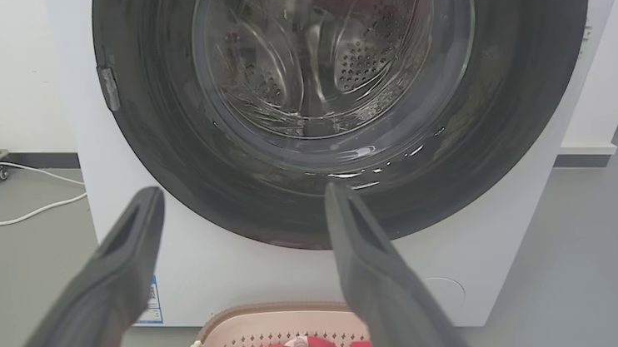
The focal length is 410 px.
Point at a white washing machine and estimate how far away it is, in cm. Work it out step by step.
Pixel: (320, 32)
Edges: (67, 103), (574, 103)
Span in pixels = 574 - 67 = 507 px
Real span: about 60.1 cm
Distance = focal length * real span / span in pixels = 410 * 60.1 / 507 = 48.6 cm
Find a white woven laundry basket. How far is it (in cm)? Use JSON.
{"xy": [253, 327], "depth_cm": 56.4}
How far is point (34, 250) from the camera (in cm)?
89.5
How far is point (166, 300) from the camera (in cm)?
63.8
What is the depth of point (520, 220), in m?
0.560
